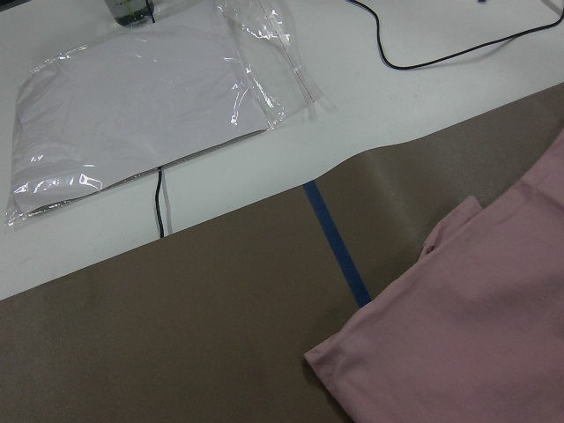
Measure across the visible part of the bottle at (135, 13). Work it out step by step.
True size ≈ 6.4 cm
Edges: (112, 13), (152, 13)
Size in the image = 152 - 112 = 40 px
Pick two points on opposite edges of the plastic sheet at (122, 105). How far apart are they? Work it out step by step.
True size ≈ 41.8 cm
Edges: (13, 146), (292, 43)
Size in the image = sqrt((292 - 13)^2 + (146 - 43)^2) = 297 px
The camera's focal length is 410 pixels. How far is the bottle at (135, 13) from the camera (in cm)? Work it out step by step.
Depth = focal length * true size / size in the image = 410 * 6.4 / 40 = 65.6 cm
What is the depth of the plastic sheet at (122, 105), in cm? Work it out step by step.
Depth = focal length * true size / size in the image = 410 * 41.8 / 297 = 57.7 cm
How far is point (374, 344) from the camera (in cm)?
26.5
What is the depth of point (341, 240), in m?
0.306
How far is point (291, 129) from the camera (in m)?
0.507
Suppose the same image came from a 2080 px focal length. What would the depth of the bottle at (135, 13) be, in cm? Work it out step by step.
Depth = focal length * true size / size in the image = 2080 * 6.4 / 40 = 332.8 cm
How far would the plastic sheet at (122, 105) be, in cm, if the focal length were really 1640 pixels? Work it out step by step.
Depth = focal length * true size / size in the image = 1640 * 41.8 / 297 = 230.8 cm
